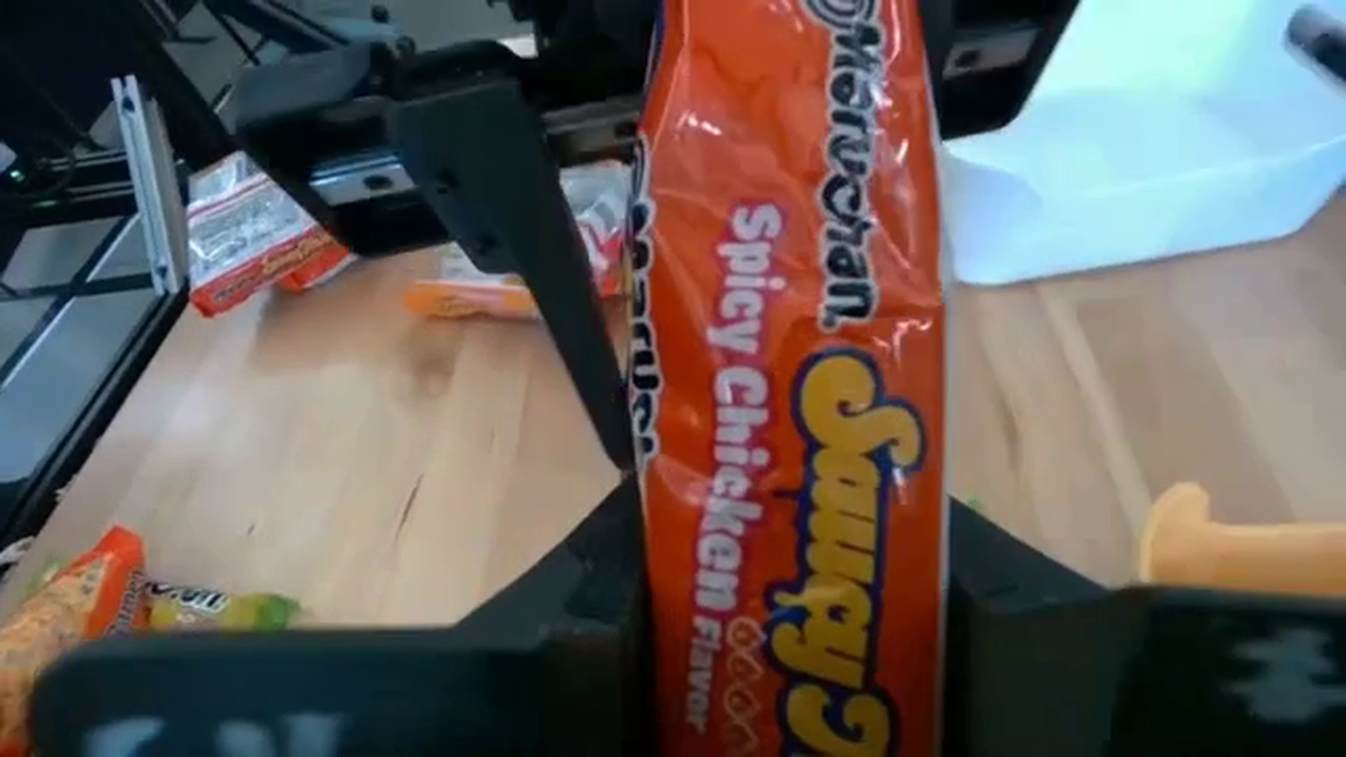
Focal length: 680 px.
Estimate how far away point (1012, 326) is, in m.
0.334
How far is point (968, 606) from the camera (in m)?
0.061
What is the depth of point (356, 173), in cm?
16.3
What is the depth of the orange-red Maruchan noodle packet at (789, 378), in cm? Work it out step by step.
Real span ≈ 3.1 cm
Edges: (631, 378), (943, 378)
Apparent span = 943 − 631 = 312 px
Distance = focal length × real span / apparent span = 680 × 3.1 / 312 = 6.8 cm
